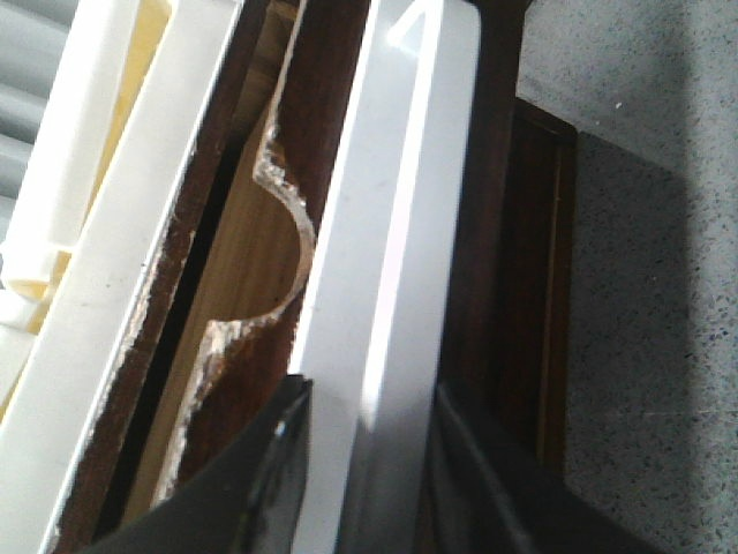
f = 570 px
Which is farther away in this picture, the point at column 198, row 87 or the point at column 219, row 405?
The point at column 198, row 87 is the more distant one.
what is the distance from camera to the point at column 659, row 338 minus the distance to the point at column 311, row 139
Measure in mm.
Around 94 mm deeper.
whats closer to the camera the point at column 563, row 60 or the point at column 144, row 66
The point at column 144, row 66 is closer to the camera.
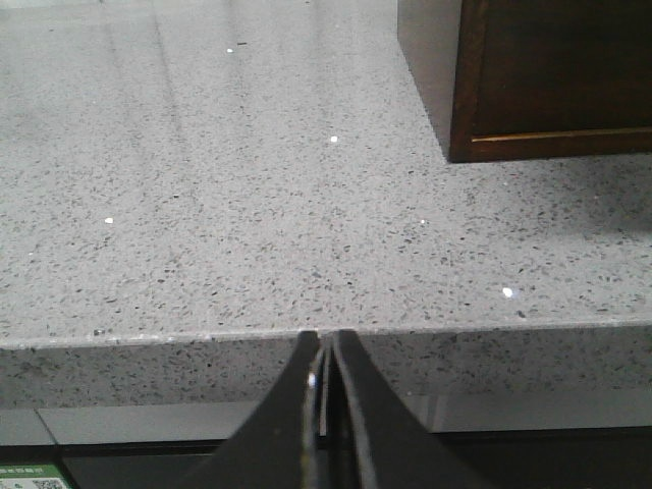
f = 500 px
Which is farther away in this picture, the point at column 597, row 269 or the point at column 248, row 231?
The point at column 248, row 231 is the more distant one.
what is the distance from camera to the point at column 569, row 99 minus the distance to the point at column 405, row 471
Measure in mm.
Around 194 mm deeper.
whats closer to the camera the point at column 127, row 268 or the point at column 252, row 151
The point at column 127, row 268 is closer to the camera.
